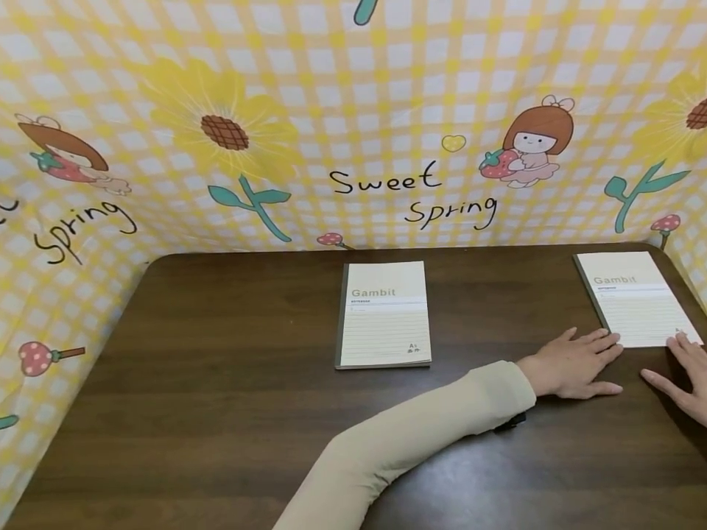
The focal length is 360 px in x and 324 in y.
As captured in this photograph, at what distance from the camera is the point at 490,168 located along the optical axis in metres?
0.51

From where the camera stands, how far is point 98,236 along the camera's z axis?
0.68 m

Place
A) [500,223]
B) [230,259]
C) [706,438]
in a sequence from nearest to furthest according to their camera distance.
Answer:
[706,438]
[500,223]
[230,259]

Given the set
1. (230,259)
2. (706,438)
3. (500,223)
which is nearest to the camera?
(706,438)

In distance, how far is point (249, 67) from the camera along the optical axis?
1.266ft

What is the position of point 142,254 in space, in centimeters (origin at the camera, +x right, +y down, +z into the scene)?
(-40.5, -2.2, 76.9)

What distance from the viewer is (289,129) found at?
1.466 feet

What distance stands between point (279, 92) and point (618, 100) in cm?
40.6

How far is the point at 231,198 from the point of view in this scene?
2.023 ft

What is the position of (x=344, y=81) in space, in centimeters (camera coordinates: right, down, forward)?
(-0.9, -21.6, 38.7)

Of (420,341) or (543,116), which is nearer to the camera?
(543,116)

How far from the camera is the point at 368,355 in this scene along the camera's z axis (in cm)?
54.5

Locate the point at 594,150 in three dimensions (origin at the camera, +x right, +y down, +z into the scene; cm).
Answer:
(34.2, -18.2, 46.8)

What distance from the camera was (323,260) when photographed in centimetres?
72.4

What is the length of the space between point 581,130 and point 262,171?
446mm

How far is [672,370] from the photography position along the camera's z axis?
1.585ft

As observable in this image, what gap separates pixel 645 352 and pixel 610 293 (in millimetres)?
118

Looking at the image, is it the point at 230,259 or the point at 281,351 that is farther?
the point at 230,259

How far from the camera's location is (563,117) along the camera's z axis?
1.412 feet

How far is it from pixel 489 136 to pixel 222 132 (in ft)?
1.13

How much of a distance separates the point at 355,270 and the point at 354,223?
0.306 ft

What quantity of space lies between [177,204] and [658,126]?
2.322 feet
